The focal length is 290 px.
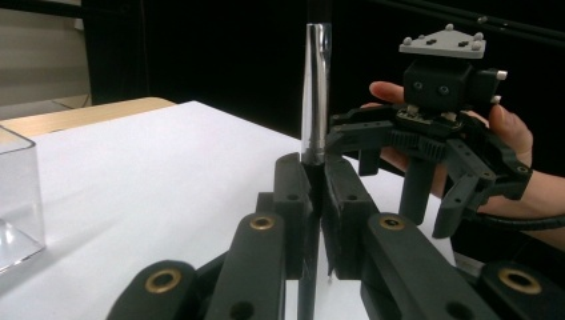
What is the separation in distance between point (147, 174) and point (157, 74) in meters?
1.196

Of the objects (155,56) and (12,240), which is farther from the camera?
(155,56)

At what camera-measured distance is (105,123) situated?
0.417 meters

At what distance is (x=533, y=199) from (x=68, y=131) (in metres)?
0.525

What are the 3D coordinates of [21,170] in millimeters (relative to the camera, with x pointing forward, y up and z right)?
(174, -6, -158)

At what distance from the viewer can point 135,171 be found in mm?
327

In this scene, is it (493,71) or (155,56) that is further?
(155,56)

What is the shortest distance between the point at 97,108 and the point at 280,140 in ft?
1.079

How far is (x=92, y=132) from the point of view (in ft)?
1.255

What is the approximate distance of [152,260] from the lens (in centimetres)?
22.7

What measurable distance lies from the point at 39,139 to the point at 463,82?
0.432 metres

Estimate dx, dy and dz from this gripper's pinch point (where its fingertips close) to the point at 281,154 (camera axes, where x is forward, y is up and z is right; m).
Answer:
(0.360, 0.017, -0.011)

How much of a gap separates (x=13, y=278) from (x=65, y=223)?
0.182 ft

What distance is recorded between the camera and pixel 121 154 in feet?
1.163

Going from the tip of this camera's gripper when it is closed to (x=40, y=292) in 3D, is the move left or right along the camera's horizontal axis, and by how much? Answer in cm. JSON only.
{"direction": "left", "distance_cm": 16.4}

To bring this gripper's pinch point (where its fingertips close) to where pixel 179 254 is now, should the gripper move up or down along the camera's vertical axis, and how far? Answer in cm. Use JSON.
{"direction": "down", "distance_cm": 7.1}

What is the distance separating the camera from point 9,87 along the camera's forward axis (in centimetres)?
128.3

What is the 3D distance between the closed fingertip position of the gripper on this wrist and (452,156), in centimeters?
13.2

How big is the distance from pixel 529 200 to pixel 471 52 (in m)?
0.175

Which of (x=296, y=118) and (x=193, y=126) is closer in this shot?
(x=193, y=126)

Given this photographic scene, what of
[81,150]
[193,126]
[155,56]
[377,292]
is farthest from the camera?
[155,56]

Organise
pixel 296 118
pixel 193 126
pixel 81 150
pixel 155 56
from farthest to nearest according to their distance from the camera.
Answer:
pixel 155 56 → pixel 296 118 → pixel 193 126 → pixel 81 150

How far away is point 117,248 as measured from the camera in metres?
0.229

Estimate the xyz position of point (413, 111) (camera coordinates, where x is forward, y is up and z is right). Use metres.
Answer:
(0.228, 0.039, 0.103)

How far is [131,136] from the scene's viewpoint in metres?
0.400

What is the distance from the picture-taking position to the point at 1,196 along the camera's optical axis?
6.71 inches

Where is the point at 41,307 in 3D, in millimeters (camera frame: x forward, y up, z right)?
(176, -90, -147)
